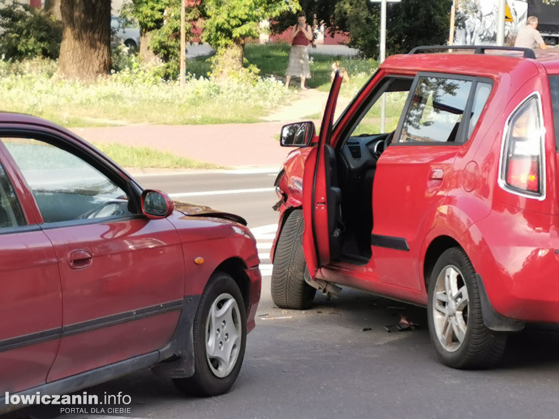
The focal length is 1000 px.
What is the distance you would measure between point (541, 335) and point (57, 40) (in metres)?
31.0

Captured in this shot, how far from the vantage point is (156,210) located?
484 cm

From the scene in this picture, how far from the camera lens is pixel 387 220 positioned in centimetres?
633

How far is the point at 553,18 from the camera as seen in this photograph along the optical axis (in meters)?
35.5

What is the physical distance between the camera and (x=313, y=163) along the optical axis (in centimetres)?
674

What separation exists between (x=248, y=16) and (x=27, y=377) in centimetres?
2747

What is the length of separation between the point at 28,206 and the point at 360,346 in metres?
2.91

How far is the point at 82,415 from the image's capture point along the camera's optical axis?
4.84 m

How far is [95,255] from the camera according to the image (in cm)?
439

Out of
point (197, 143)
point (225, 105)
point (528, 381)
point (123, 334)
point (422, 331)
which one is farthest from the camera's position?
point (225, 105)

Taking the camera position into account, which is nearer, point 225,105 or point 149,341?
point 149,341

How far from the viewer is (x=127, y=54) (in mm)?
38094

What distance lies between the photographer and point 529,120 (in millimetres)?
5414

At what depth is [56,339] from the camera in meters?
4.16

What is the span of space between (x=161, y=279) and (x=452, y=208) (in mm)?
1777

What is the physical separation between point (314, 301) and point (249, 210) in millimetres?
5828

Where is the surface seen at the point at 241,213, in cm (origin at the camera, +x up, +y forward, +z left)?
(-5, 1335, 51)

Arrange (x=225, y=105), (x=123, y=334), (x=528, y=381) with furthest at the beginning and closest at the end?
(x=225, y=105) → (x=528, y=381) → (x=123, y=334)

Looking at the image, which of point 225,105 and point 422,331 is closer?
point 422,331

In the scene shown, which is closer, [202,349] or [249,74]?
[202,349]

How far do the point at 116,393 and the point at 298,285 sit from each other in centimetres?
247

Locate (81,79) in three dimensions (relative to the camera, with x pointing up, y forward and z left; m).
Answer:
(3.91, 30.20, 5.97)

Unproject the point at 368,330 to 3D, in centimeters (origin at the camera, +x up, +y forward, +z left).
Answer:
(-85, 696, -62)
